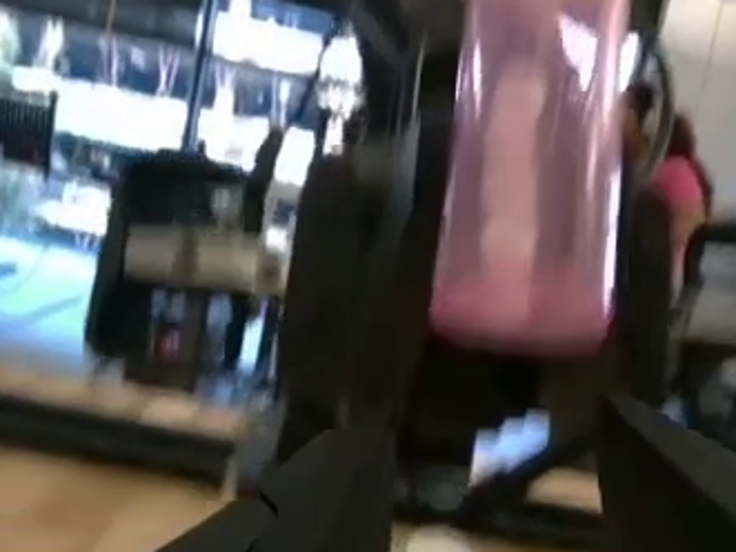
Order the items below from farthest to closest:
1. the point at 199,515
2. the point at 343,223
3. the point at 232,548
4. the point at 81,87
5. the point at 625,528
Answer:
the point at 81,87, the point at 199,515, the point at 343,223, the point at 625,528, the point at 232,548

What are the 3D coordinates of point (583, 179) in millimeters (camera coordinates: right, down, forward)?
(29, -13, 96)

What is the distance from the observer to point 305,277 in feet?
0.519

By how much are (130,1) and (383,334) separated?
4.286m

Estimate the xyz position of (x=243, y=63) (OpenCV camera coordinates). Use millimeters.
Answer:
(-659, -1138, 3980)

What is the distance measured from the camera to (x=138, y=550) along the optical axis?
0.484 meters

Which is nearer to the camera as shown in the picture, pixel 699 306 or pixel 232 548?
pixel 232 548

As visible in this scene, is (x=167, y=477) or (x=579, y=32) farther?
(x=167, y=477)

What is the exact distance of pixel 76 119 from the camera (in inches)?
159.55

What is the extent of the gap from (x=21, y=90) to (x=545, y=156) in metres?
4.339

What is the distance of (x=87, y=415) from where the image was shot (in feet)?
2.158

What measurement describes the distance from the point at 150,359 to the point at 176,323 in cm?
1.1

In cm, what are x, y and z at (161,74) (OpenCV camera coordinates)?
(-109.5, -107.2, 399.1)

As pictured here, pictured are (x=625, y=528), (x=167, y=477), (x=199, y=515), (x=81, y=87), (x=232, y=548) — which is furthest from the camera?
(x=81, y=87)

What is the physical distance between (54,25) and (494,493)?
4.112 m

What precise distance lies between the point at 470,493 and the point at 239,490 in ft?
0.617

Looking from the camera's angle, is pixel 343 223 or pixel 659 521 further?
pixel 343 223

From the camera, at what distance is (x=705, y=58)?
147.66 inches

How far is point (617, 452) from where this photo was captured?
0.298 feet

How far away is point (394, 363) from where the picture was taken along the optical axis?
0.455ft

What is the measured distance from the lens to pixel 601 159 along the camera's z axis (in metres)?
0.097

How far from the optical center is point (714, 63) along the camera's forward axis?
3746 mm

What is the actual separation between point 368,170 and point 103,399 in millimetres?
621
